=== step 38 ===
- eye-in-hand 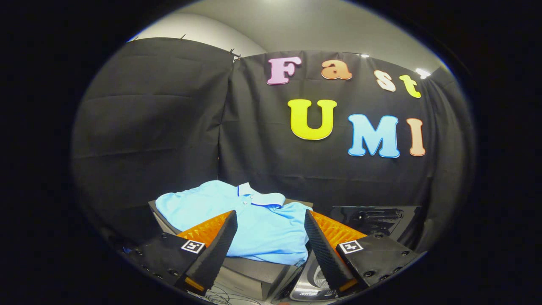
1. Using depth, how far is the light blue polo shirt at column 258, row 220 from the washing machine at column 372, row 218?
32.6 cm
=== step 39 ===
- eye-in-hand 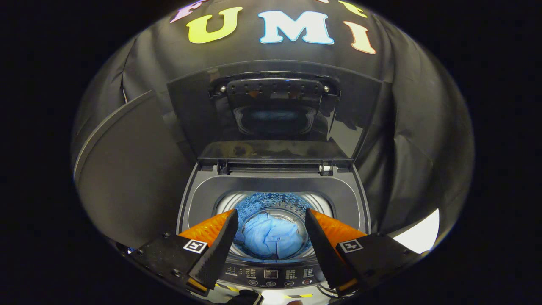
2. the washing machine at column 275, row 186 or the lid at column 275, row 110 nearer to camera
The lid
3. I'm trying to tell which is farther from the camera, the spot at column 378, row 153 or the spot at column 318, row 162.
The spot at column 378, row 153
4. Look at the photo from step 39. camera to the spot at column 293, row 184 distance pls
29.2 cm
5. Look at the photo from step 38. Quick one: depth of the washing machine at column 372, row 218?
29.0 cm
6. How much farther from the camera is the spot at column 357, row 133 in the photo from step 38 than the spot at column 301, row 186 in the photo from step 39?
44.7 cm
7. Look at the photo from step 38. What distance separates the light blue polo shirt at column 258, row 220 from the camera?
24.1 cm
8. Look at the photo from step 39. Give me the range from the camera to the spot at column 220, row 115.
20.1 cm
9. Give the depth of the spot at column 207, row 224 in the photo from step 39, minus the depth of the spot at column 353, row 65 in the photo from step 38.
-58.4 cm
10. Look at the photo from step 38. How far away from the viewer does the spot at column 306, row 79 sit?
83.8 cm
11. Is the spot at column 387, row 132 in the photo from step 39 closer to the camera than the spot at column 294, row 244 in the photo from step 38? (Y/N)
N
